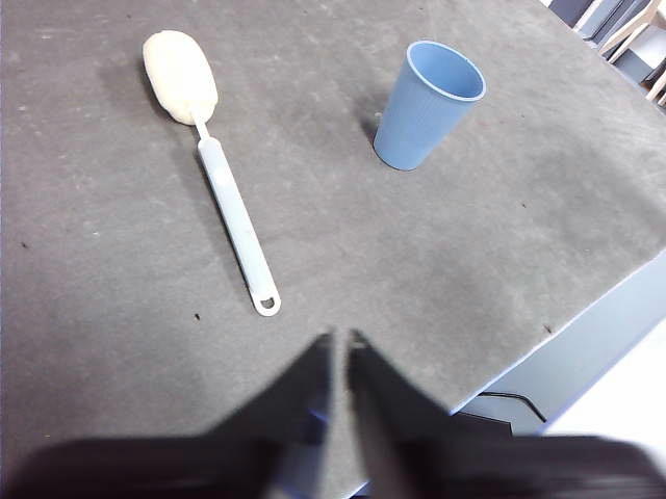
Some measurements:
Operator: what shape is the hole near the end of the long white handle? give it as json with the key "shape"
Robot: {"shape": "oval"}
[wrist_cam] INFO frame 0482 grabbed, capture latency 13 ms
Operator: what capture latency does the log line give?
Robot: the log gives a capture latency of 13 ms.
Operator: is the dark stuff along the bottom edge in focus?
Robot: no, it's blurry
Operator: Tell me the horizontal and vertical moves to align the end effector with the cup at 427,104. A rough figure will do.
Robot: Slide 8 centimeters to the right and 5 centimeters up.
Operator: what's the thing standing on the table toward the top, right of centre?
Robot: a blue cup
